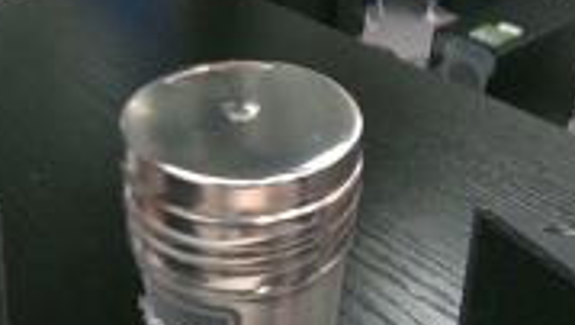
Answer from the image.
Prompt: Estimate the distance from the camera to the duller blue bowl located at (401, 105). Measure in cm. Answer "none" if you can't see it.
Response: none

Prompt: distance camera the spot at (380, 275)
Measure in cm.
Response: about 20.5 centimetres

